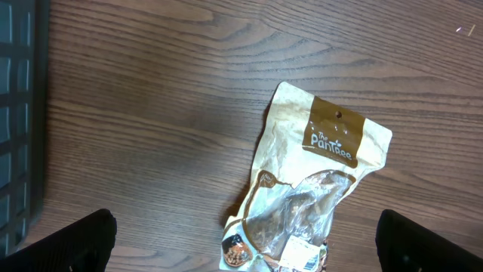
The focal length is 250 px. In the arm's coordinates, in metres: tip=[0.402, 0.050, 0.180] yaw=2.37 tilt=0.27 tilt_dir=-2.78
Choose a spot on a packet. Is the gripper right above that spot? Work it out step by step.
Packet: pixel (324, 146)
Where the gripper would land: (222, 131)
Offset right in the picture ~ 0.110 m
Offset up in the picture ~ -0.013 m
Picture right, in the arm's axes = (cos(yaw), sin(yaw)) = (cos(2.37), sin(2.37)) = (-0.717, 0.697)
Picture up, in the arm's axes = (-sin(yaw), cos(yaw)) = (-0.697, -0.717)
Move = offset right * picture right + offset up * picture up = 0.110 * (-0.717, 0.697) + (-0.013) * (-0.697, -0.717) = (-0.070, 0.086) m
New position = tip + move = (0.402, 0.050) + (-0.070, 0.086) = (0.332, 0.136) m
Distance to move = sqrt((-0.070)**2 + 0.086**2) = 0.111 m
Lined up (within 0.02 m)? 0.111 >= 0.02, so no
